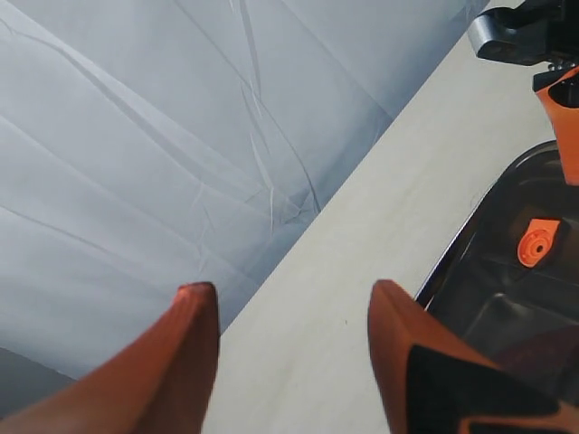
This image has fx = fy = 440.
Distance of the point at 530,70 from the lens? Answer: 23.0 in
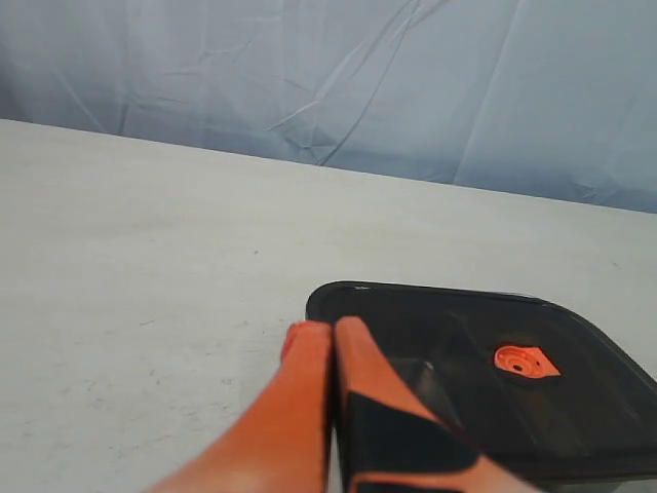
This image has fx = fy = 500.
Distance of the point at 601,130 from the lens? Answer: 30.5 in
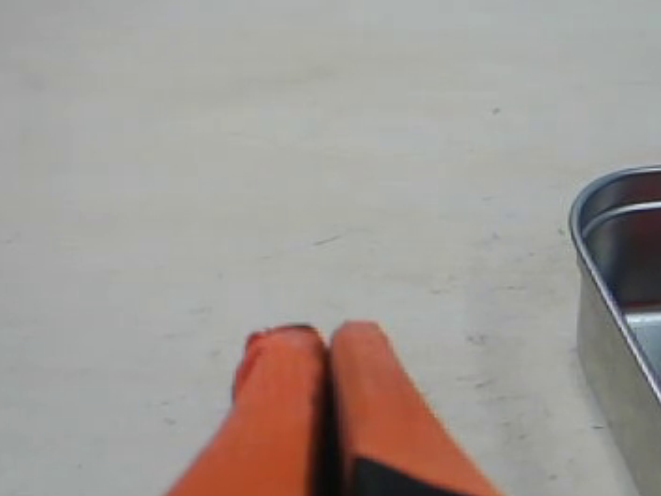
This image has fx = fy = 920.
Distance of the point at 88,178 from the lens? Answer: 16.7 in
